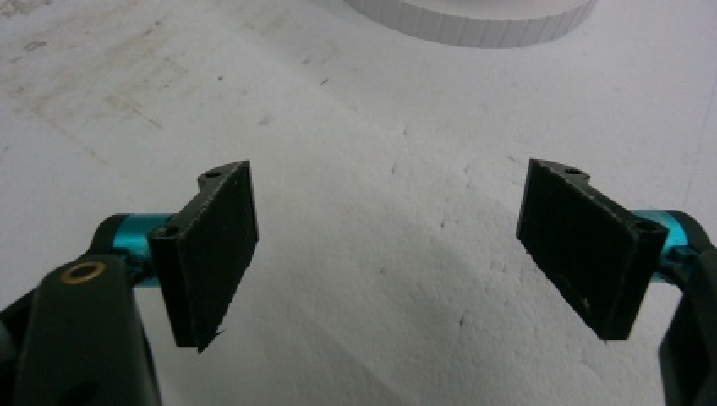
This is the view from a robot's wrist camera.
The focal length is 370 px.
Compute the depth of the spot at <379, 129> in camera coordinates. Answer: about 14.9 cm
Give me the range from the camera to the spot at <548, 168>. Answer: about 9.4 cm
For this photo, is the spot at <628, 227> or the spot at <435, 141> closer to the camera? Answer: the spot at <628, 227>
Compute the depth of the spot at <391, 198> in camera coordinates. Answer: about 13.3 cm
Range to the spot at <381, 17>? Answer: about 18.0 cm
